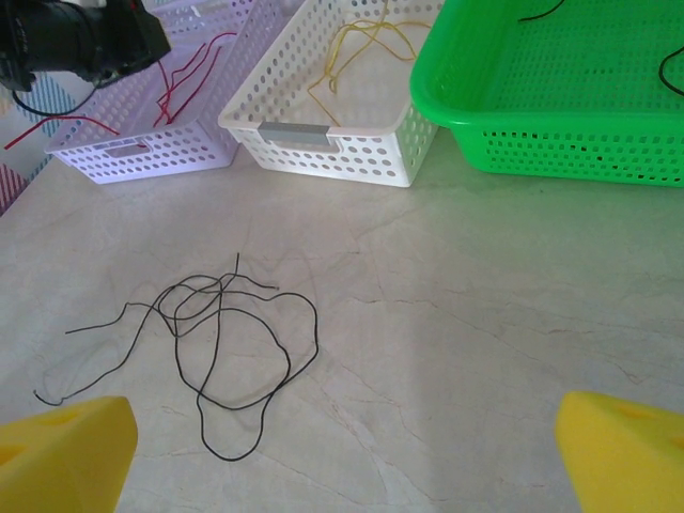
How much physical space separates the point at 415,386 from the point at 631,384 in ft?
0.448

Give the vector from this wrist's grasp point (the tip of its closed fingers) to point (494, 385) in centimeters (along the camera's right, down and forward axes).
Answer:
(10.7, 5.3, 19.6)

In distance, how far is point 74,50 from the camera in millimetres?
379

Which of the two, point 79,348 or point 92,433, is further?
point 79,348

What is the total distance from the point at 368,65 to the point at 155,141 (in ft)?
0.916

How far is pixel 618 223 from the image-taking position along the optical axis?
1.047 feet

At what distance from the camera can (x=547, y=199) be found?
0.351 metres

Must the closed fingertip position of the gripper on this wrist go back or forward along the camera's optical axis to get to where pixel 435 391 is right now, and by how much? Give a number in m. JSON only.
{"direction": "forward", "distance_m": 0.207}

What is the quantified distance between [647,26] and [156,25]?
19.71 inches

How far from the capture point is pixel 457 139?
34.4 centimetres

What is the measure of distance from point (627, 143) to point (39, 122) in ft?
2.769

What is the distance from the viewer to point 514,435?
26.9cm

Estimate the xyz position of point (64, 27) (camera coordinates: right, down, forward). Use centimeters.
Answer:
(-24.1, -20.5, 36.9)

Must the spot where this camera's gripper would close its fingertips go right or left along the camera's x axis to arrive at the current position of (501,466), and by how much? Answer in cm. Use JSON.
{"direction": "right", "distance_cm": 10.2}

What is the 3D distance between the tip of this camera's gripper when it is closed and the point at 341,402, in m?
0.239

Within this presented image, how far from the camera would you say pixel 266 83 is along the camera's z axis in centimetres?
48.2

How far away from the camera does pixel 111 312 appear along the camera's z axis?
460 millimetres

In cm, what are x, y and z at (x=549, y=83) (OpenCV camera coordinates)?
(21.0, -17.2, 41.1)

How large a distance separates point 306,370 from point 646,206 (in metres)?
0.294

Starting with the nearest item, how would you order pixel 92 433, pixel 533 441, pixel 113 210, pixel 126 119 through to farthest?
pixel 92 433, pixel 533 441, pixel 113 210, pixel 126 119

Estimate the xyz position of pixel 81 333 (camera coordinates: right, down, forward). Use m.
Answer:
(-0.280, 0.083, 0.457)

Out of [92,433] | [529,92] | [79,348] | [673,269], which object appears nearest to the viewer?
[92,433]

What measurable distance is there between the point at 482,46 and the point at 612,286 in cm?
26.8

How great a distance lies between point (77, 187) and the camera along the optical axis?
630 mm

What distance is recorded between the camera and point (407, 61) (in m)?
0.511

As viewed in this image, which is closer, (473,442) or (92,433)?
(92,433)

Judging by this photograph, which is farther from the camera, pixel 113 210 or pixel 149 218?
pixel 113 210
